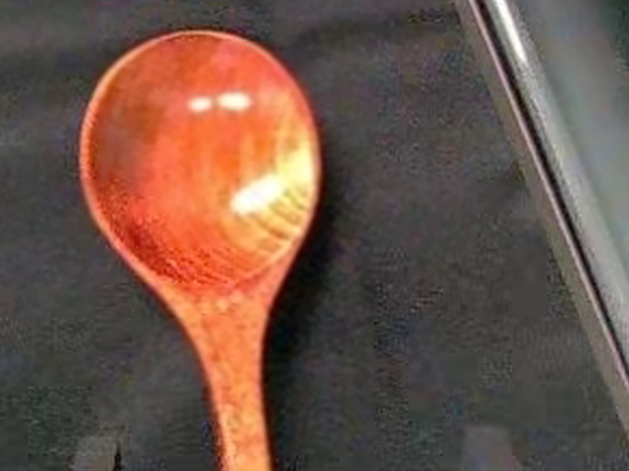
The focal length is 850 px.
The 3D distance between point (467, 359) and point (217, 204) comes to 0.08 meters.
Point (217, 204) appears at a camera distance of 0.22 meters.
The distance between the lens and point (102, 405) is 0.21 meters.
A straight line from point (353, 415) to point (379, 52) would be 0.11 meters long.
